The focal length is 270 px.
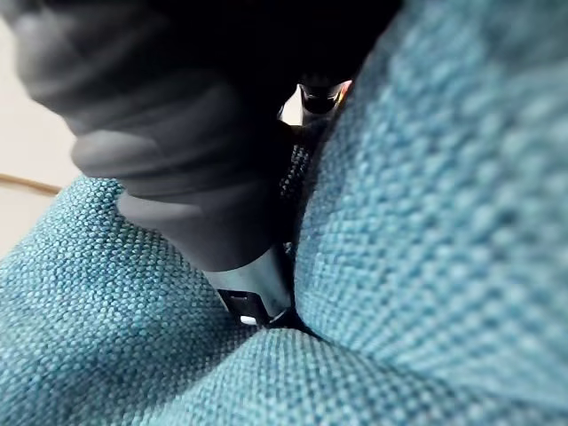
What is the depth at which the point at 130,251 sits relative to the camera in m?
0.081

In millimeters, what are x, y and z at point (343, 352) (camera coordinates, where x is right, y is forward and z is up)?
(15, 62, -30)

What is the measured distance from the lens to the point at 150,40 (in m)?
0.038

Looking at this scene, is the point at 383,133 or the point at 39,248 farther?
the point at 39,248

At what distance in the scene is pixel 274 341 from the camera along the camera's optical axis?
71mm

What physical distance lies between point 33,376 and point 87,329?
0.057ft

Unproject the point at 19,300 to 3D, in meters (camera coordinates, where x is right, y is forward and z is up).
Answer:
(-0.074, 0.076, -0.022)

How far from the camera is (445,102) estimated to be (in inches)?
1.55

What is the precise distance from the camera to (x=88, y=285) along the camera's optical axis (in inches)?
3.03

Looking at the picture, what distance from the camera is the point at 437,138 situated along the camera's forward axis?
0.041m

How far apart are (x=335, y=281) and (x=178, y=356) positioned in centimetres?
5.3

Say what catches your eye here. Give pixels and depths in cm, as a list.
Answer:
- weave (426,178): 4.3 cm

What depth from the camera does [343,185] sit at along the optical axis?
0.183 ft

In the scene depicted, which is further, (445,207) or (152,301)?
(152,301)

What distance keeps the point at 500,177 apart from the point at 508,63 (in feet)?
0.048

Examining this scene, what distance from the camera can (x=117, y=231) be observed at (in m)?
0.082

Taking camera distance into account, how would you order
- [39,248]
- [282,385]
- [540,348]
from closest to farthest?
[540,348] < [282,385] < [39,248]

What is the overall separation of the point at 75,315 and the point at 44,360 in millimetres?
13
